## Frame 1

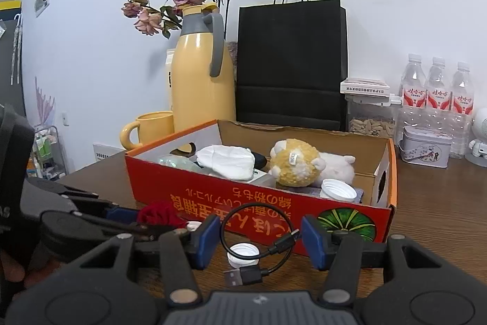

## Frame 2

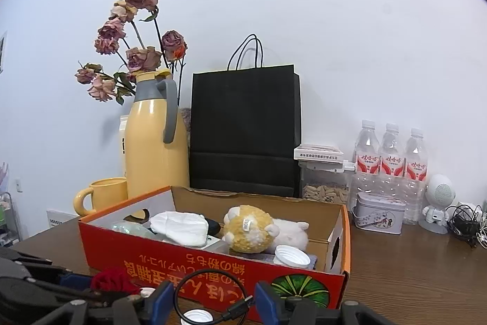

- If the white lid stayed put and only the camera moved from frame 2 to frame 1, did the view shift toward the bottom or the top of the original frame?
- The bottom.
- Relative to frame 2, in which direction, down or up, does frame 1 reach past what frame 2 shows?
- Down.
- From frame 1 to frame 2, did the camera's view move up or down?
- Up.
